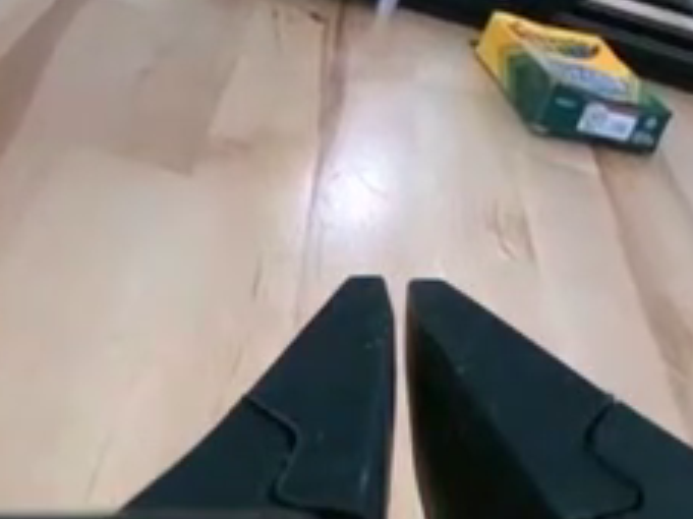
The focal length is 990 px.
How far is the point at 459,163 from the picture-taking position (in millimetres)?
446

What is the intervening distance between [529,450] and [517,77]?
47.1cm

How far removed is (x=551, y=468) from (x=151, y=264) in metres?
0.27

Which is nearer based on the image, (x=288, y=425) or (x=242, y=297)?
(x=288, y=425)

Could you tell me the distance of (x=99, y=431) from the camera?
0.841 feet

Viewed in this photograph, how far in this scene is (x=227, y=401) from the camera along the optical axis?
0.918 feet

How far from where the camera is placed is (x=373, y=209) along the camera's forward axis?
0.39 metres

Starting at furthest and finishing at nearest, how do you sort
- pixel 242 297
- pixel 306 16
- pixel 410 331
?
pixel 306 16, pixel 242 297, pixel 410 331

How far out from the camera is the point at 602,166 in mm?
489

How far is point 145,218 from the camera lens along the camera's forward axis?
1.119 feet

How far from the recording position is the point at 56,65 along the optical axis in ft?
1.36

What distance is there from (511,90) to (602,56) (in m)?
0.07

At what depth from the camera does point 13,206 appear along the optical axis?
1.063 feet

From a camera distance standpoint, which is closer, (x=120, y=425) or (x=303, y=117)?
(x=120, y=425)

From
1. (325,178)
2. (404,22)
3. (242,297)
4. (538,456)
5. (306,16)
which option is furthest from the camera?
(404,22)

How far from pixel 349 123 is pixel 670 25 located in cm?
33.3

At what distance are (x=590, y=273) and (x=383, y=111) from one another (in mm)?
132

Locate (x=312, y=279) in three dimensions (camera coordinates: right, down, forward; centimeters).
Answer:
(-1.2, 0.6, 34.1)

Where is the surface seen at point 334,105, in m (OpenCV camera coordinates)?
(-0.006, -0.072, 0.458)

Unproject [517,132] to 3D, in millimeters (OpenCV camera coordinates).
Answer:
(85, -64, 496)

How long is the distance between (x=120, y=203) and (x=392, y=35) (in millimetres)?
264

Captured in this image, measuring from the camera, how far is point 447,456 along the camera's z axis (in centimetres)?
8.8
